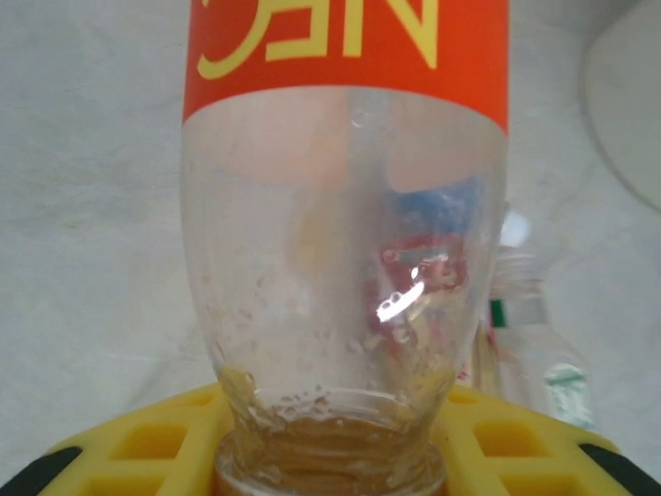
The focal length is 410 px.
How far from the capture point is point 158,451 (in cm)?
7.1

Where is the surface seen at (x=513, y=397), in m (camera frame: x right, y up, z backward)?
(0.112, -0.087, -0.237)

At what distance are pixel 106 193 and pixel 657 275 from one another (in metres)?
0.459

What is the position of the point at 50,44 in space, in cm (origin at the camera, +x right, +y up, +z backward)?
(-16.9, 12.6, -24.8)

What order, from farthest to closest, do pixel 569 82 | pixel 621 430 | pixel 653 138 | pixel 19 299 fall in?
1. pixel 569 82
2. pixel 653 138
3. pixel 621 430
4. pixel 19 299

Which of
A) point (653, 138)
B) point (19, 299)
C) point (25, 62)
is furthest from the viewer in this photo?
point (653, 138)

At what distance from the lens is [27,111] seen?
9.25 inches

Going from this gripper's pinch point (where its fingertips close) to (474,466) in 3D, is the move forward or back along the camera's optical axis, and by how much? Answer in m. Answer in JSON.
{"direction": "back", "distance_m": 0.035}

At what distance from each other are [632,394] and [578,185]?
0.182m

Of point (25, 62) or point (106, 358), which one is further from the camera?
point (25, 62)

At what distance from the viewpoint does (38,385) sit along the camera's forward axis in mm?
207

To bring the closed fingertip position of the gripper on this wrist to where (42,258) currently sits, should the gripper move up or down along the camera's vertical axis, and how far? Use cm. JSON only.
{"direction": "up", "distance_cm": 3.0}

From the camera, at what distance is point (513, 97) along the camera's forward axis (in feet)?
1.192

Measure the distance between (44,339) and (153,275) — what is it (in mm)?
63

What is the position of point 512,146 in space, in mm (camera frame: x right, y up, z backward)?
(163, 89, -348)

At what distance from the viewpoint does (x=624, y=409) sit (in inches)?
12.70

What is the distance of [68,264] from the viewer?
224 millimetres

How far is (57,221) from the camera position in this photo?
0.744 feet

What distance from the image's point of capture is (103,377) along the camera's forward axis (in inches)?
8.54

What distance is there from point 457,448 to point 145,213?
22.7 cm

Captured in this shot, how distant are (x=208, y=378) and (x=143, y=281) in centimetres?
6.8

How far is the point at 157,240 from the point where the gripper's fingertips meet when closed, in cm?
18.4

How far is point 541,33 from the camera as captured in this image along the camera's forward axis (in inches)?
15.65

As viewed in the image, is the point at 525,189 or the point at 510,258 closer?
the point at 510,258

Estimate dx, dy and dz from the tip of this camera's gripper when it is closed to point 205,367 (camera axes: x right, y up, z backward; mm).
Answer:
(-70, -33, -141)

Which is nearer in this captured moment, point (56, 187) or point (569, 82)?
point (56, 187)

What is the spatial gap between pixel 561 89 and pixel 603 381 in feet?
0.883
